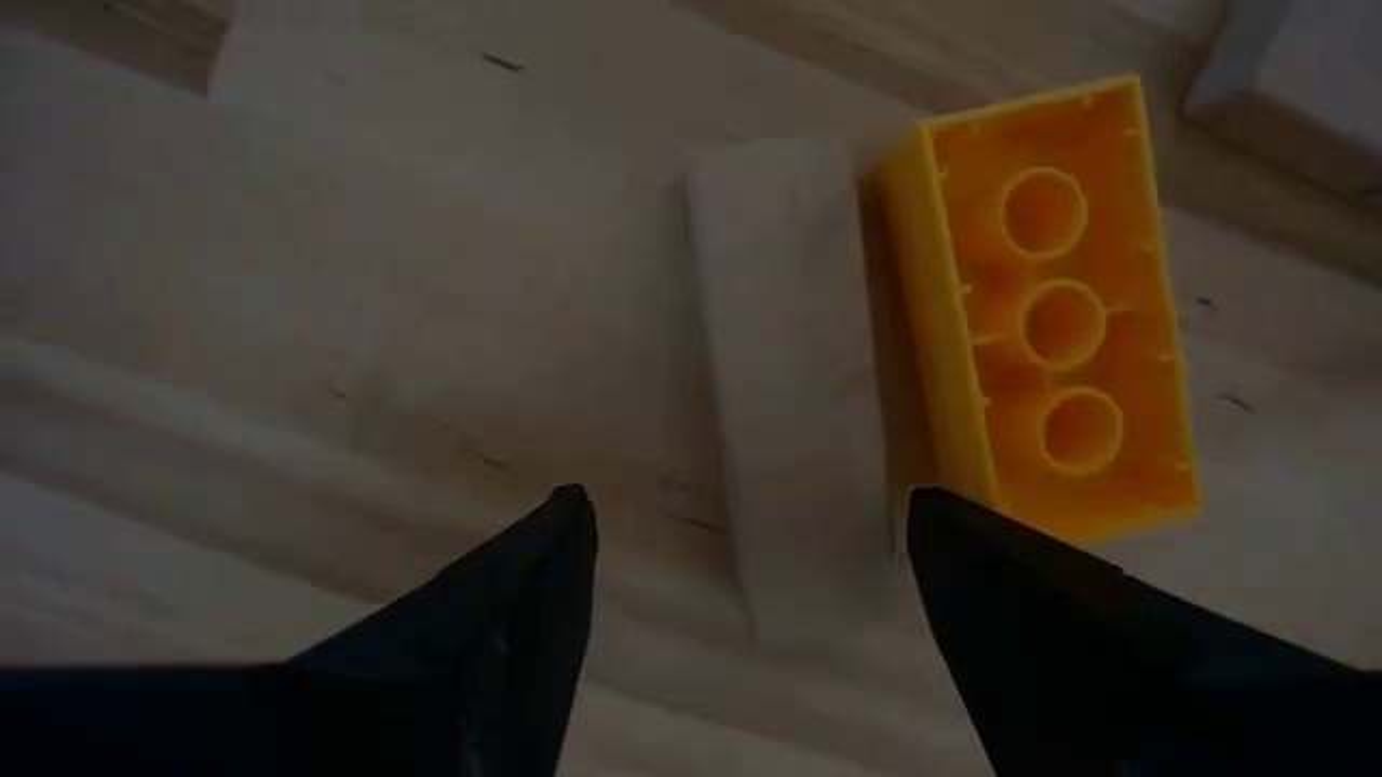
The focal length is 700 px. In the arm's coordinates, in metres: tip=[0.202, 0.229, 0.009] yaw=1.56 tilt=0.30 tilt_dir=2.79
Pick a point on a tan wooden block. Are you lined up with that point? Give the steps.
Tan wooden block: pixel (789, 411)
Where the gripper would land: (752, 506)
Offset right in the image ≈ 0.007 m
Offset up in the image ≈ 0.015 m
Image right, in the arm's axes = (cos(yaw), sin(yaw)) = (cos(1.56), sin(1.56)) = (0.011, 1.000)
Image up, in the arm's axes = (-sin(yaw), cos(yaw)) = (-1.000, 0.011)
Move = offset right × image right + offset up × image up = 0.007 × (0.011, 1.000) + 0.015 × (-1.000, 0.011) = (-0.015, 0.007) m
Goal = tip + move = (0.202, 0.229) + (-0.015, 0.007) = (0.187, 0.236) m
Length of the move = √((-0.015)² + 0.007²) = 0.017 m
Lined up (within 0.02 m)? 0.017 < 0.02, so yes
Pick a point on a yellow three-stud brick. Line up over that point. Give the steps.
Yellow three-stud brick: pixel (1061, 314)
Where the gripper would land: (752, 506)
Offset right in the image ≈ 0.045 m
Offset up in the image ≈ 0.030 m
Image right, in the arm's axes = (cos(yaw), sin(yaw)) = (cos(1.56), sin(1.56)) = (0.011, 1.000)
Image up, in the arm's axes = (-sin(yaw), cos(yaw)) = (-1.000, 0.011)
Move = offset right × image right + offset up × image up = 0.045 × (0.011, 1.000) + 0.030 × (-1.000, 0.011) = (-0.030, 0.045) m
Goal = tip + move = (0.202, 0.229) + (-0.030, 0.045) = (0.172, 0.274) m
Length of the move = √((-0.030)² + 0.045²) = 0.054 m
Lined up before moving (within 0.02 m)? 0.054 ≥ 0.02, so no
